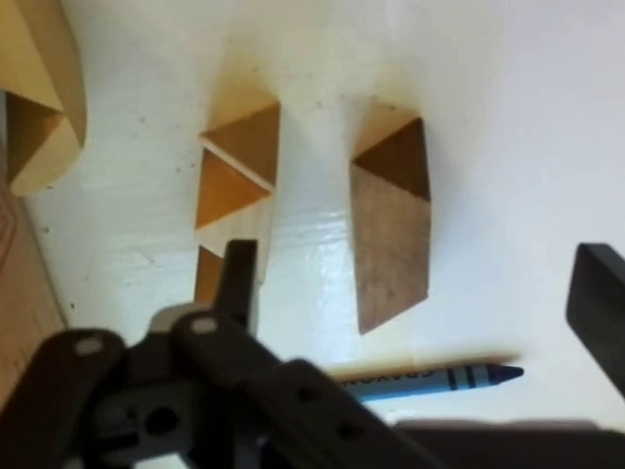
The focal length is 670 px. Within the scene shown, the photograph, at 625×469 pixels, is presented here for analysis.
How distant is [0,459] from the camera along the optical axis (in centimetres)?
8.6

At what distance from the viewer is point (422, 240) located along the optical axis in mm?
190

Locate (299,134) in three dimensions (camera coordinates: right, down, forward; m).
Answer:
(-0.004, -0.028, 0.188)

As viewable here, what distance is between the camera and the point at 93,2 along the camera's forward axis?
162 mm

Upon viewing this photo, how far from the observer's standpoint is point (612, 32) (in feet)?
0.57

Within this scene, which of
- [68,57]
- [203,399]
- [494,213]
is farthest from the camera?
[494,213]

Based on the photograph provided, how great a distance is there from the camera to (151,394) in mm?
113

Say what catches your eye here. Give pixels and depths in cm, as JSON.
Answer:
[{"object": "light block", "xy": [223, 188], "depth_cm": 18.1}, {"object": "counter", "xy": [126, 235], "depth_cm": 20.8}]

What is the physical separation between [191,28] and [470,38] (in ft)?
0.23

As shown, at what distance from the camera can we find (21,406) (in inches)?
3.78

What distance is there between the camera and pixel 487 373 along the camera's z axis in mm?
250

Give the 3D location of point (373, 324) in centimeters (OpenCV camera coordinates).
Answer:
(1.8, 2.7, 20.8)

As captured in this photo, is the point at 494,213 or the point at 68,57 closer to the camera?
the point at 68,57

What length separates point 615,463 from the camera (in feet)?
0.30

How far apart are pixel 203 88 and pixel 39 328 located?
88 mm

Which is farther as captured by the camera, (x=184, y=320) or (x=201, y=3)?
(x=201, y=3)

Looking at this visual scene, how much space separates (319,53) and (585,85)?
0.236ft

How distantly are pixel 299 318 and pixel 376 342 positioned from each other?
0.099ft
